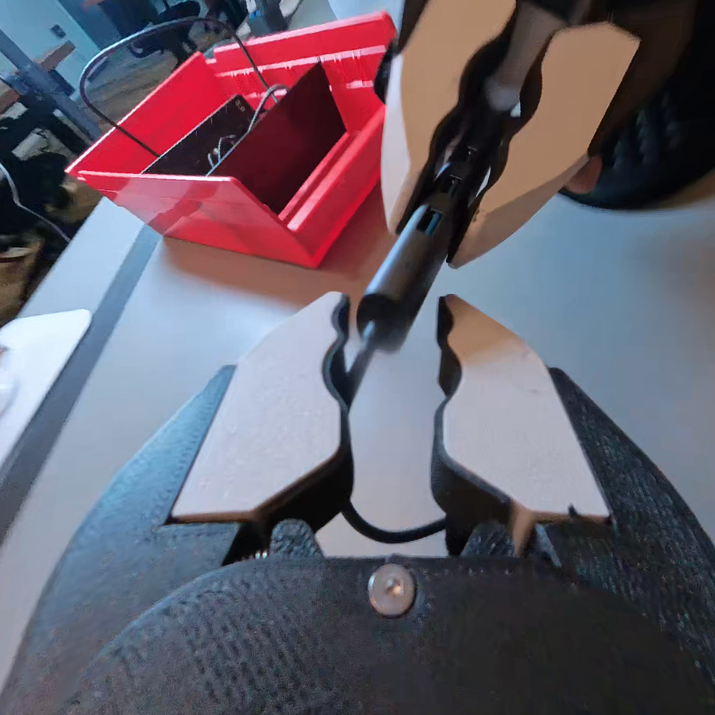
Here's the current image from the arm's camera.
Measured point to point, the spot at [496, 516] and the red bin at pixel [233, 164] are 0.357 m apart.
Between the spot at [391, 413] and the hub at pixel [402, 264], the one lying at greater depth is the spot at [391, 413].
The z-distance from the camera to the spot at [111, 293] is 0.458 m.
